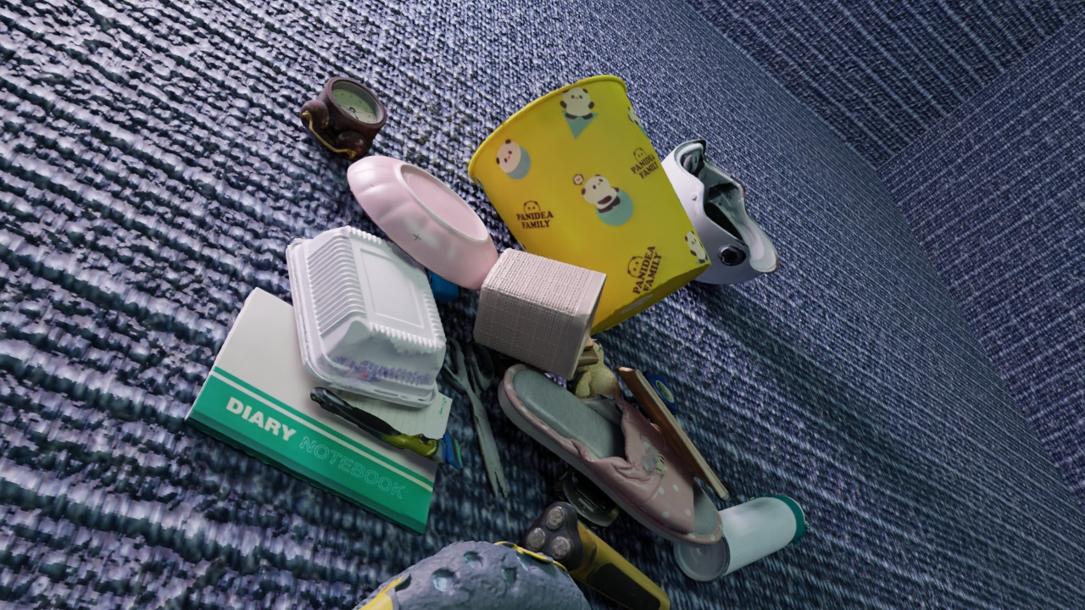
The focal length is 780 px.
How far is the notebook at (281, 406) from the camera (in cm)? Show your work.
Edges: (217, 354), (437, 467)
Actual span across the line of sight ~ 20.9 cm
Span in pixels = sqrt((437 - 217)**2 + (467 - 354)**2) = 247 px
Depth = focal length * actual span / span in pixels = 780 * 20.9 / 247 = 66.0 cm
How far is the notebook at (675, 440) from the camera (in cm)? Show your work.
Edges: (624, 366), (722, 500)
Actual span across the line of sight ~ 18.4 cm
Span in pixels = sqrt((722 - 624)**2 + (500 - 366)**2) = 166 px
Depth = focal length * actual span / span in pixels = 780 * 18.4 / 166 = 86.5 cm
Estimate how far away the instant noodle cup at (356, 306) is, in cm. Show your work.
Edges: (365, 231), (365, 395)
Actual span across the line of sight ~ 15.0 cm
Span in pixels = 395 - 231 = 164 px
Depth = focal length * actual span / span in pixels = 780 * 15.0 / 164 = 71.3 cm
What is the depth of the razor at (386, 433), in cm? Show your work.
Edges: (312, 399), (460, 454)
Actual span across the line of sight ~ 13.3 cm
Span in pixels = sqrt((460 - 312)**2 + (454 - 399)**2) = 158 px
Depth = focal length * actual span / span in pixels = 780 * 13.3 / 158 = 65.7 cm
